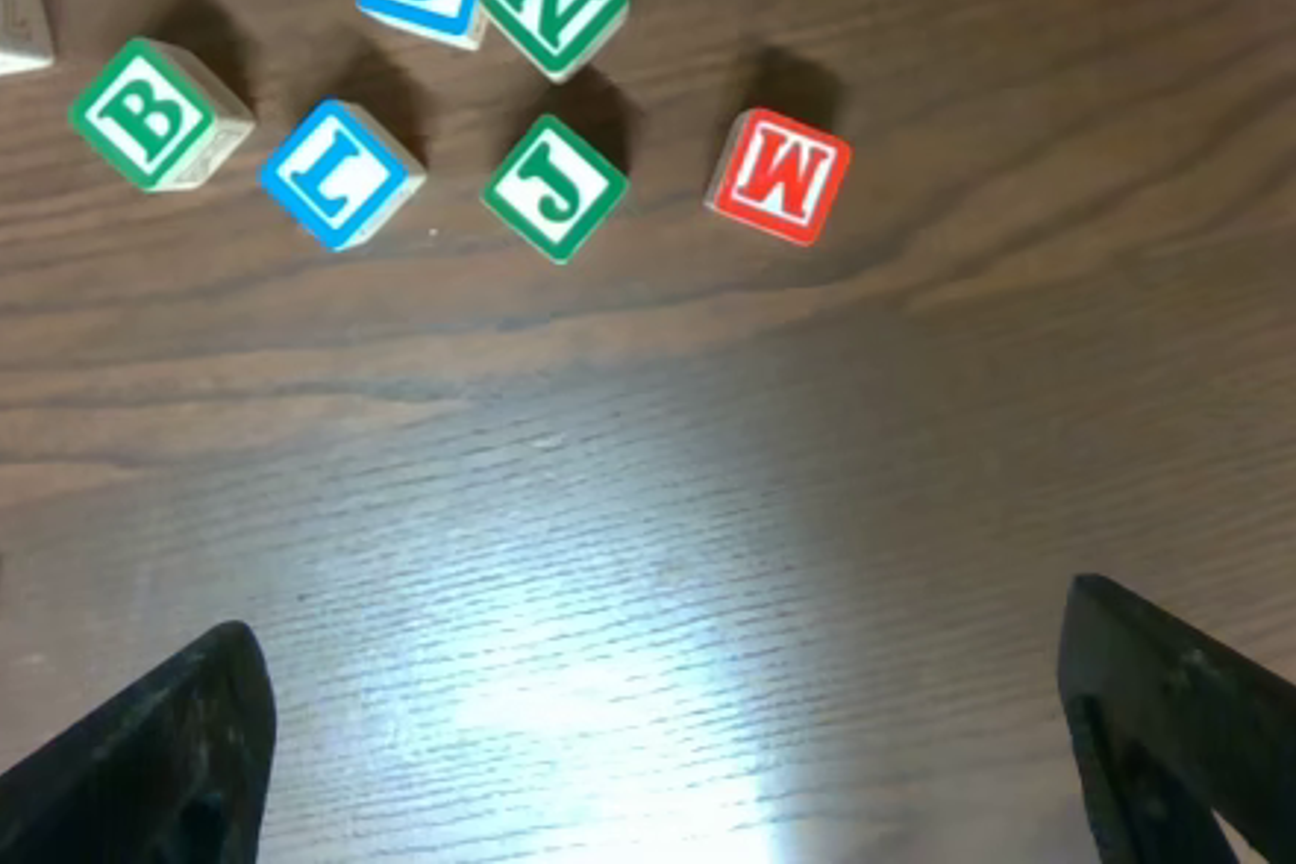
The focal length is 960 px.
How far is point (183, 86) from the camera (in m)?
0.253
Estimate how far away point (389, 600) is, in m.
0.311
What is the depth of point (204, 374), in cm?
29.7
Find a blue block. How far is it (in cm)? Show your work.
Location: (345, 174)
Opposite edges: (295, 132), (387, 218)
Span in pixels = sqrt((387 - 295)^2 + (218 - 132)^2) = 126 px
Actual span: about 3.3 cm
Distance = focal length * actual span / span in pixels = 960 * 3.3 / 126 = 25.1 cm
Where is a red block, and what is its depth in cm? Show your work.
Location: (783, 163)
Opposite edges: (726, 154), (832, 197)
Span in pixels = sqrt((832 - 726)^2 + (197 - 154)^2) = 114 px
Actual span: about 3.1 cm
Distance = focal length * actual span / span in pixels = 960 * 3.1 / 114 = 26.1 cm
